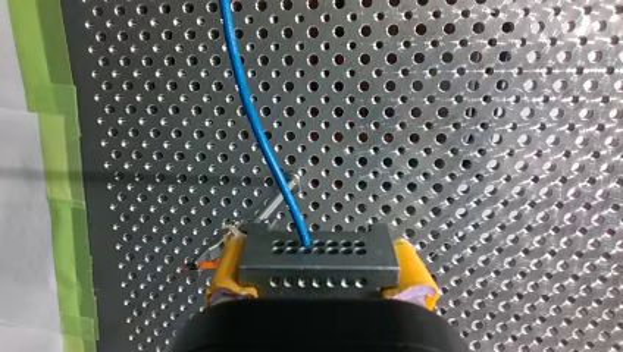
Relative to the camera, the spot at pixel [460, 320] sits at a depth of 0.381 meters.
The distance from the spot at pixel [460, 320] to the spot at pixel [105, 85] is 0.367 meters.
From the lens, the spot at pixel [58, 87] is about 0.390 meters away.
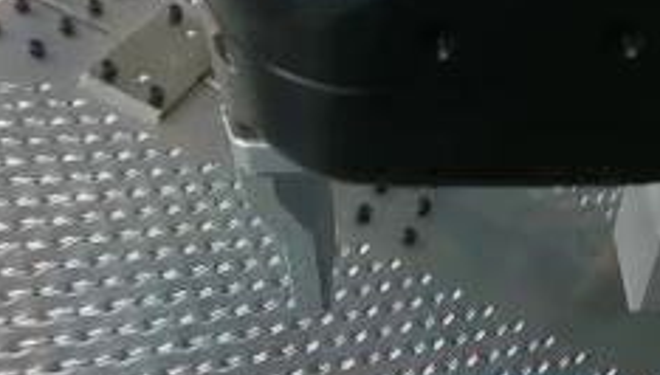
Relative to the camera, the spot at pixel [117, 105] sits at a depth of 0.513 meters.
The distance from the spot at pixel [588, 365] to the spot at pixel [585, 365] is 0.002 meters.
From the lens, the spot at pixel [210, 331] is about 0.417 meters away.
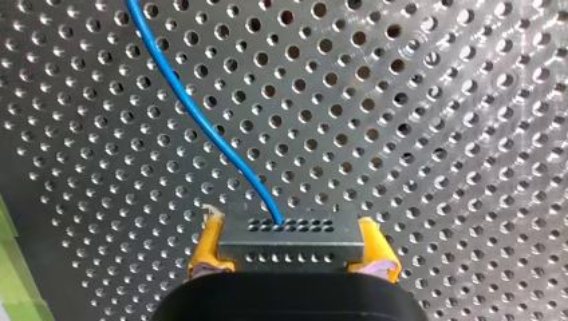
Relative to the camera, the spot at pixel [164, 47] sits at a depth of 0.262 meters.
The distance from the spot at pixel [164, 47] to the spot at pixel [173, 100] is 0.034 meters.
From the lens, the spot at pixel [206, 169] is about 0.284 meters away.
